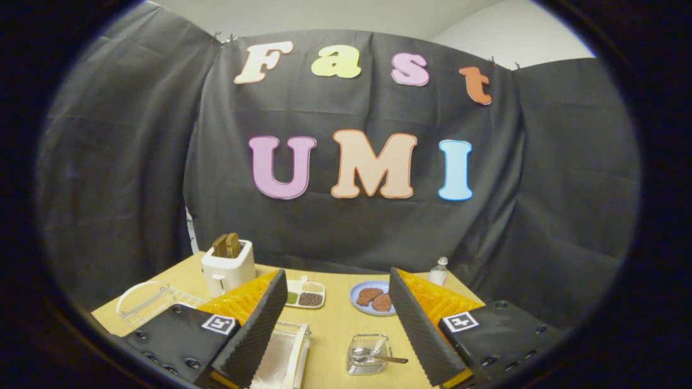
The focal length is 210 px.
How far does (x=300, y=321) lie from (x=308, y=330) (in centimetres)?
13.0

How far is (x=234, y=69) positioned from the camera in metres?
0.80

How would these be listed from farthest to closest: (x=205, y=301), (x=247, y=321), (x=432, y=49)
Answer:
1. (x=432, y=49)
2. (x=205, y=301)
3. (x=247, y=321)

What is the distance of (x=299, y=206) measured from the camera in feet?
2.86

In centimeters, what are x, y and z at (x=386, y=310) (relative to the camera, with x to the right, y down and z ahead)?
(12.5, 40.3, 52.9)

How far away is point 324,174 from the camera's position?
0.86 metres

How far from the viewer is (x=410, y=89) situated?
811 mm

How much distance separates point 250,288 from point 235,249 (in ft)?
1.81

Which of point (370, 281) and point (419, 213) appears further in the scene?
point (419, 213)

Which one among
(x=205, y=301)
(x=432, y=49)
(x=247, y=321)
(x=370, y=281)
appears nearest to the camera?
(x=247, y=321)

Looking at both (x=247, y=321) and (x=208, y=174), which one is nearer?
(x=247, y=321)

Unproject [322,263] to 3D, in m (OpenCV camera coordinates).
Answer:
(-0.108, 0.363, 0.899)

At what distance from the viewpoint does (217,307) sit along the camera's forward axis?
0.08m

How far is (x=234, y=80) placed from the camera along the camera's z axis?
81.1 cm

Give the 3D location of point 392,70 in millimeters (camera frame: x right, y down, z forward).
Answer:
(226, -679, 807)

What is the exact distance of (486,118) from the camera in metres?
0.81

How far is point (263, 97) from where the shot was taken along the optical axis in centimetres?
82.1

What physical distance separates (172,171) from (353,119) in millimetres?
948

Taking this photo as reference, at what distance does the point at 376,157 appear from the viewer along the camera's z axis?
0.84 m

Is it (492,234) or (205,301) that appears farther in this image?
(492,234)

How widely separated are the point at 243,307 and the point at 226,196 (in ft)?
3.09

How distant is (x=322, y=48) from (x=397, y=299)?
1.15 metres

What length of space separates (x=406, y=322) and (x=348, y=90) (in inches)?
37.57
